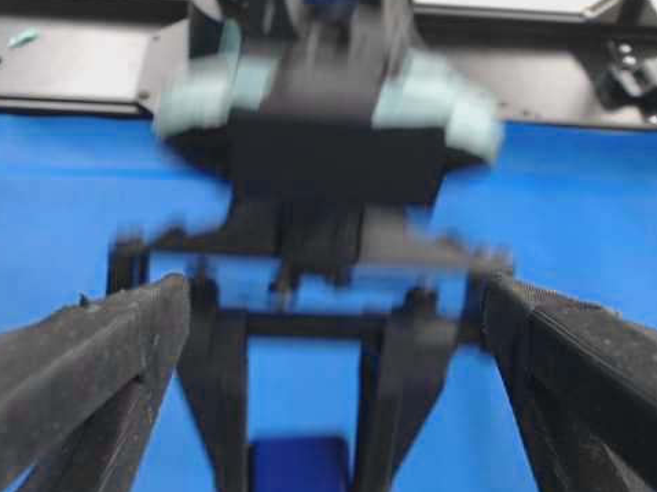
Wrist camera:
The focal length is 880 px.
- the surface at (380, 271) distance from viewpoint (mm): 265
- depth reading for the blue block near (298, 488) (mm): 279
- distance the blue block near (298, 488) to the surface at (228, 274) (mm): 73
